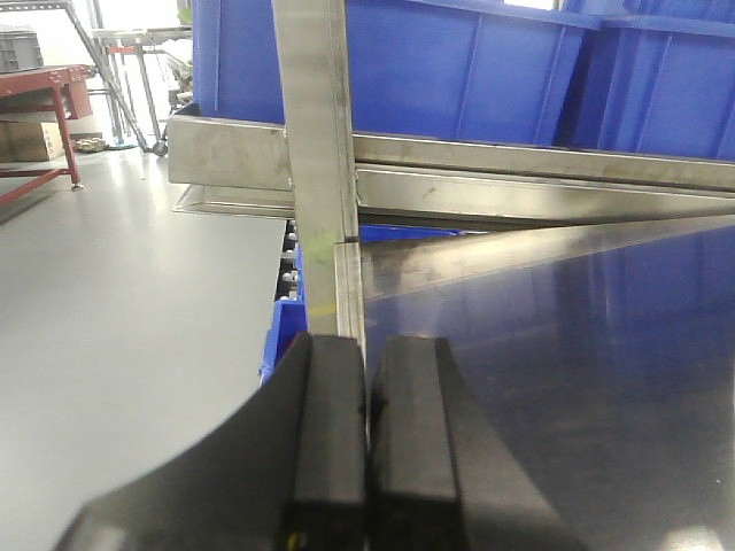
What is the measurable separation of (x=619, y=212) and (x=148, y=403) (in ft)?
3.93

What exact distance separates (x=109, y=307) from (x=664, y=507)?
1.92m

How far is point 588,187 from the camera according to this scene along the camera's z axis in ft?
1.97

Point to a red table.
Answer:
[40,86]

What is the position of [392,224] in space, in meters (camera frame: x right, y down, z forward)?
(0.038, -0.027, 0.609)

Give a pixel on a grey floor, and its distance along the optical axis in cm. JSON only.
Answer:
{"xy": [128, 299], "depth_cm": 196.9}

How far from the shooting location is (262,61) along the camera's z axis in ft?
2.11

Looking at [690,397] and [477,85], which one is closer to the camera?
[690,397]

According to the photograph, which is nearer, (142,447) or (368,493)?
(368,493)

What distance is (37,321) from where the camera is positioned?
72.83 inches

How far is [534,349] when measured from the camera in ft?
1.24

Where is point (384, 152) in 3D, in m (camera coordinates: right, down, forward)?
(0.030, -0.105, 0.608)

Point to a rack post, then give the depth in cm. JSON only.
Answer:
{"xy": [316, 150], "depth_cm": 55.7}

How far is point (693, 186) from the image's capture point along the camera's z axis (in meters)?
0.65

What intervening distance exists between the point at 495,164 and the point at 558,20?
180 mm

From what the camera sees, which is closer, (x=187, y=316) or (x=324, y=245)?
(x=324, y=245)

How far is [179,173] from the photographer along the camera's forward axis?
24.01 inches

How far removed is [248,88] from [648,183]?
0.46m

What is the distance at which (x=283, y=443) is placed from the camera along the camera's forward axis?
0.08 metres

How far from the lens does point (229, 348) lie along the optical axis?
163.1cm
